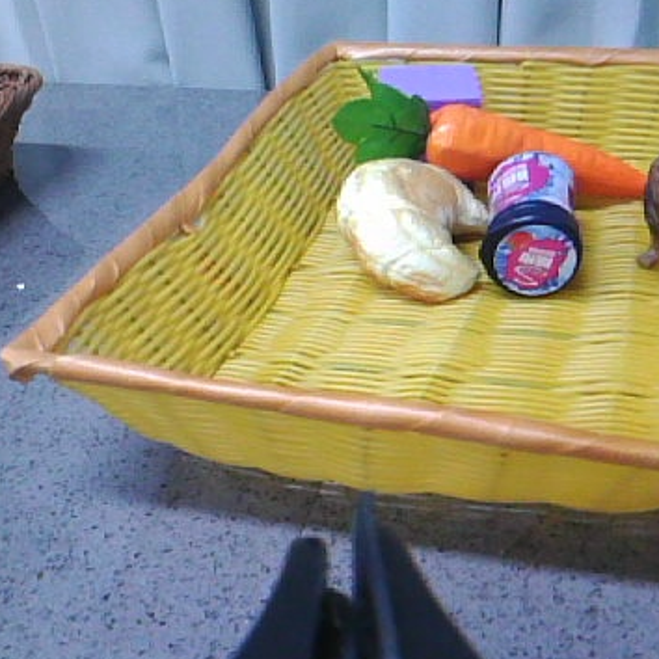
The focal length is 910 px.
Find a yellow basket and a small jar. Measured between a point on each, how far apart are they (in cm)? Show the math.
Yellow basket: at (231, 332), depth ≈ 44.3 cm
Small jar: at (529, 254), depth ≈ 45.2 cm
Offset across the image ≈ 15.1 cm
Depth offset = 45.2 - 44.3 = 0.9 cm
Total distance = √(offset across the image² + depth offset²) = √(15.1² + 0.9²) = 15.1 cm
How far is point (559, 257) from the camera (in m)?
0.45
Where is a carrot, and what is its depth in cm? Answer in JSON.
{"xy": [471, 140], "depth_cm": 50.6}
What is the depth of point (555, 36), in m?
0.70
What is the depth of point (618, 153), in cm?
58.8
